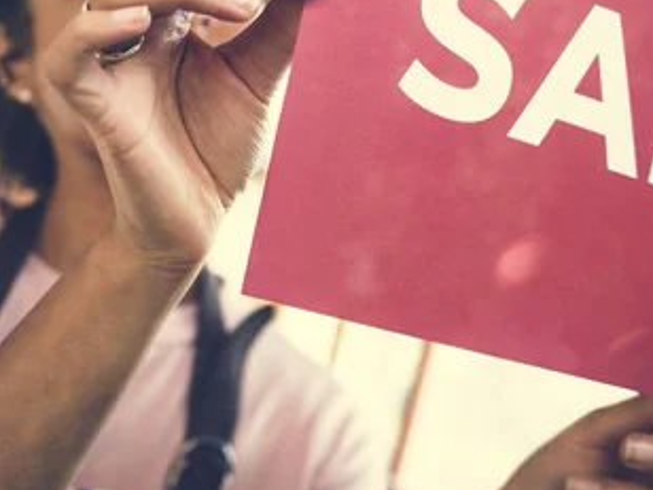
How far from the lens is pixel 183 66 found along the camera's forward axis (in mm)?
582

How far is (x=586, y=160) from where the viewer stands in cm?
56

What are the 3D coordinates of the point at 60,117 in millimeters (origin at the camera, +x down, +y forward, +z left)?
(-110, 895, 230)

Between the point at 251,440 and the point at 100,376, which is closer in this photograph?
the point at 100,376

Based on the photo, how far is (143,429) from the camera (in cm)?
85

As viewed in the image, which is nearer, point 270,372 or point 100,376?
point 100,376

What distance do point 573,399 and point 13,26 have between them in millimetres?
599

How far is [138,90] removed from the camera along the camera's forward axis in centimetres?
54

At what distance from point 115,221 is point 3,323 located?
1.12 feet

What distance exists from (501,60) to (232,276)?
0.47 metres

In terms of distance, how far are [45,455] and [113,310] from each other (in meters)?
0.10

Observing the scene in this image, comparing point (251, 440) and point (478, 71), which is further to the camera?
point (251, 440)

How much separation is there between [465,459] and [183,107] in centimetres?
50

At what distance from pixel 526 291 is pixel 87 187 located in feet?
1.53

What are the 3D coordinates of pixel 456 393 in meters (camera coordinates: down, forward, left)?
(0.13, 0.95, -0.12)

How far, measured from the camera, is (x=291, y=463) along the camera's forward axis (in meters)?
0.90

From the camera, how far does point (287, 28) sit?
560 millimetres

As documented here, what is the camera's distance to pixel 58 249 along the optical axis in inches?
35.7

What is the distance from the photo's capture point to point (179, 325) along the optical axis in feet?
2.97

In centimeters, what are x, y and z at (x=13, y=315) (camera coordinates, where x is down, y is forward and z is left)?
(6, 86, 26)

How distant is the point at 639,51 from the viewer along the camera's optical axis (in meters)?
0.56
